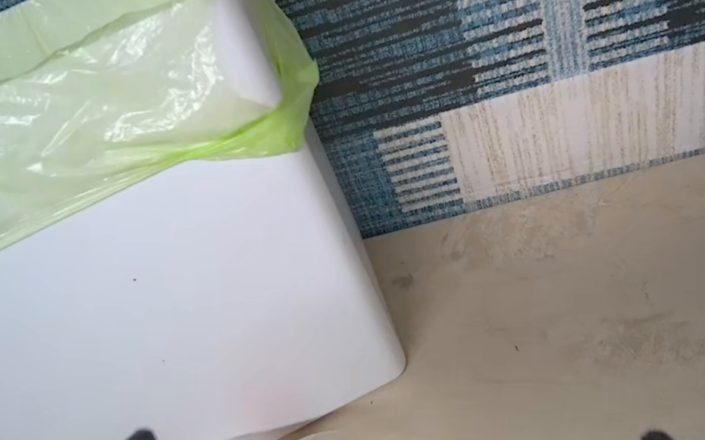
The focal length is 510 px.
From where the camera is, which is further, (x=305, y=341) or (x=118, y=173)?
(x=305, y=341)

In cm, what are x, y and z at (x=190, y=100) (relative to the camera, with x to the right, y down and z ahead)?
(-7.5, -5.4, 24.6)

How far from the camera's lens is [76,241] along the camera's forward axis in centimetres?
28.7

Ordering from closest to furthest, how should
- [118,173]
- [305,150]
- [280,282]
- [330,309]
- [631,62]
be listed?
[118,173]
[305,150]
[280,282]
[330,309]
[631,62]

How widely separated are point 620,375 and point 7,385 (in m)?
0.401

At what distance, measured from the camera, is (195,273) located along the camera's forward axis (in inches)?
12.55

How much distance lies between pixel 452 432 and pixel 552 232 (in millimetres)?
197

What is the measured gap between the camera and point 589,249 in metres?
0.444

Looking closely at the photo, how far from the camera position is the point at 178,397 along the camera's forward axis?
380 mm

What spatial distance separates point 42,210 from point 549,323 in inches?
13.98

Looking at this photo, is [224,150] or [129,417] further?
[129,417]

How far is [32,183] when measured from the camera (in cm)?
25.7

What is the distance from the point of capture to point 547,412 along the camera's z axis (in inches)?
14.51

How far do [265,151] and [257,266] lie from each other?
79 mm

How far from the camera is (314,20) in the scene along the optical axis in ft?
1.464

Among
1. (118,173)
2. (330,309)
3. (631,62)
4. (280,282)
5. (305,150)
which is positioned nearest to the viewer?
(118,173)

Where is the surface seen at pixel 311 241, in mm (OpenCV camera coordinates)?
(-24, 12, 327)

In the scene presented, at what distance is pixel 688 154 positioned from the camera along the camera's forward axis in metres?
0.481

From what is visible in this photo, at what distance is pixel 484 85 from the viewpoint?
1.531ft

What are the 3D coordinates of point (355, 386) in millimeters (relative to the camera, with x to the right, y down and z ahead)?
(4, 124, 424)

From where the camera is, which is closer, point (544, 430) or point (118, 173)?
point (118, 173)

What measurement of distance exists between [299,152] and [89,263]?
127mm

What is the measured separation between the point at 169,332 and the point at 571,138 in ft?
1.277
